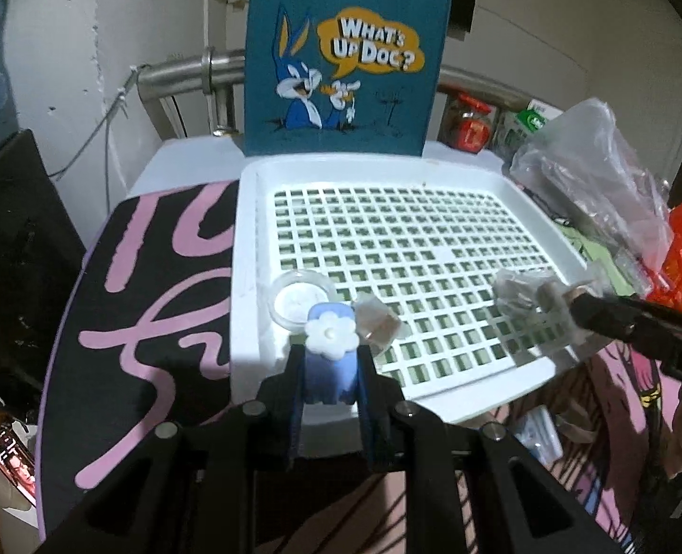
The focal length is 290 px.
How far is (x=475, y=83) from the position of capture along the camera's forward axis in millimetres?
419

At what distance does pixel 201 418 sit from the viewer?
131 millimetres

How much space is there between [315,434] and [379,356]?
0.07 meters

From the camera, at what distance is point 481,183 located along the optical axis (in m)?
0.32

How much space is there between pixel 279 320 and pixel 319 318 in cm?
5.8

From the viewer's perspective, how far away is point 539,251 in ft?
0.85

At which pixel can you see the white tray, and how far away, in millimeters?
[249, 242], 178 millimeters

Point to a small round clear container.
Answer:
[300, 300]

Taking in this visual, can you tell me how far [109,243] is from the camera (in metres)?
0.21

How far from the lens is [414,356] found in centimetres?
16.3

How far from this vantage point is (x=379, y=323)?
155 mm

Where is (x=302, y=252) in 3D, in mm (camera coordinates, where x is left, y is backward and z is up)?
(28, -211, 18)

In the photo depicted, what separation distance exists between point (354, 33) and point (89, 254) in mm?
389

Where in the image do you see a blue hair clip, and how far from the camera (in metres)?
(330,360), 0.106 metres

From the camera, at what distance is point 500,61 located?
3.997 ft

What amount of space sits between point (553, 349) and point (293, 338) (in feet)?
0.62

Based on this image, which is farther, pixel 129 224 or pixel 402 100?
pixel 402 100

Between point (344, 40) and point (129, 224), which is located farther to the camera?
point (344, 40)

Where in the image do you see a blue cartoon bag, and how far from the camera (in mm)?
[339,57], 291 mm

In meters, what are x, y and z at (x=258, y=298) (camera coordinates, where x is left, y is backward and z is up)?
(0.045, -0.154, -0.012)

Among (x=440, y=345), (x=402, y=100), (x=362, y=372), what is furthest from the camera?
(x=402, y=100)
